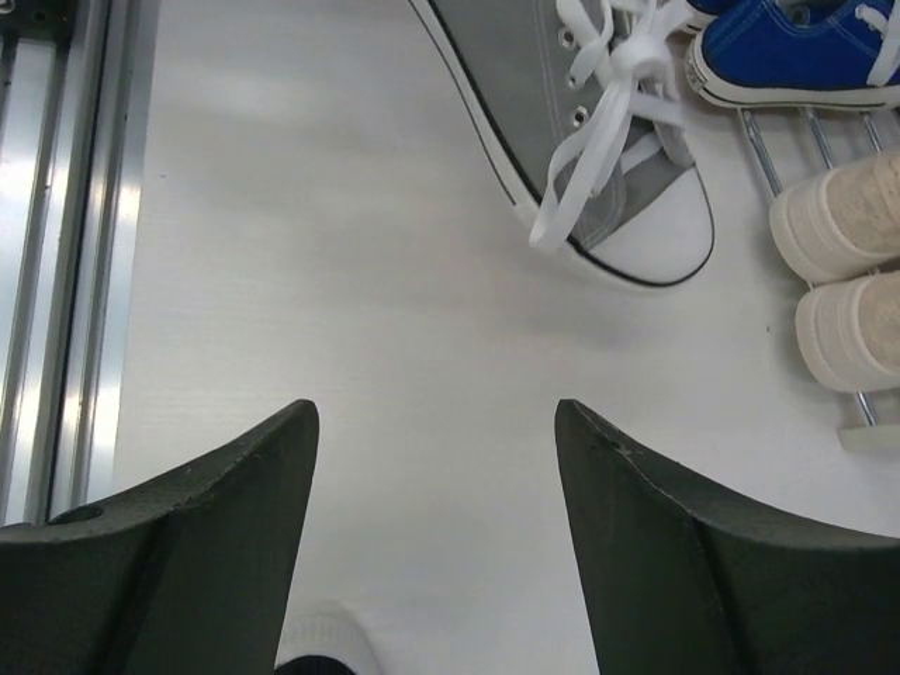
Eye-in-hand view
To get the grey sneaker seen at (567,87) to the beige sneaker seen at (836,221), which way does it have to go in the frame: down or up? down
Answer right or left: where is the beige sneaker seen at (836,221) relative to the grey sneaker seen at (567,87) in the photo? right
The grey sneaker seen at (567,87) stays put; to reach it, must the beige sneaker seen at (836,221) move farther from the camera or closer to it? closer
